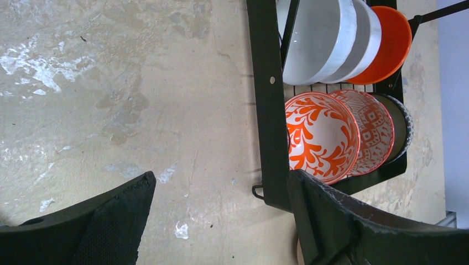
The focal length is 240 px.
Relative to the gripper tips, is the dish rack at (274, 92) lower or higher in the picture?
higher
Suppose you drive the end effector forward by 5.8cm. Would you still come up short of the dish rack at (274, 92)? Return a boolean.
true
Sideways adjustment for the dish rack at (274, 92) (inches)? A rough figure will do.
right by 2in
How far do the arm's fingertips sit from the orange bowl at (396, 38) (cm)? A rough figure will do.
34cm
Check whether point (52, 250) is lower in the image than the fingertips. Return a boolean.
true
